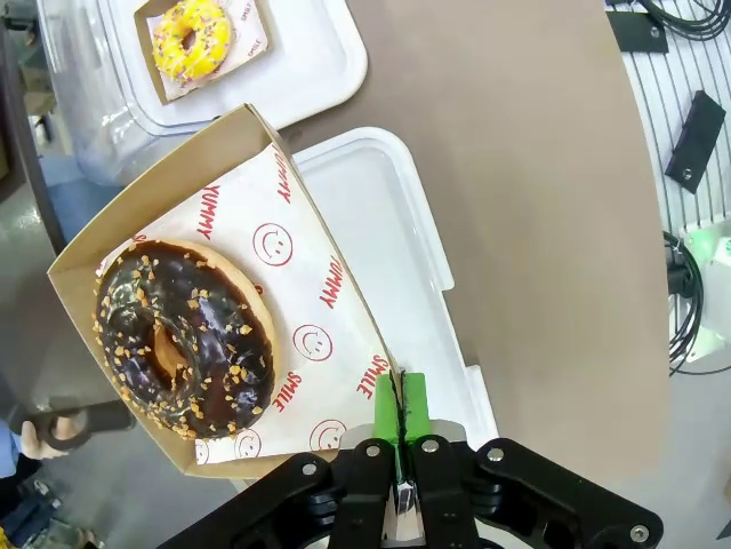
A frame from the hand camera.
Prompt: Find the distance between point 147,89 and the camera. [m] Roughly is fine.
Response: about 0.37 m

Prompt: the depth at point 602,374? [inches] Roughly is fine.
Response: about 18 in

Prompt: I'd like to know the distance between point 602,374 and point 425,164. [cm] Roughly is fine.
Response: about 35 cm

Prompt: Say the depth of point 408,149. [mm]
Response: about 395 mm

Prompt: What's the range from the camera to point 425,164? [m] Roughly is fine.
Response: about 0.40 m

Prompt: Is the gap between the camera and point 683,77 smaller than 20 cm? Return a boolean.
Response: false

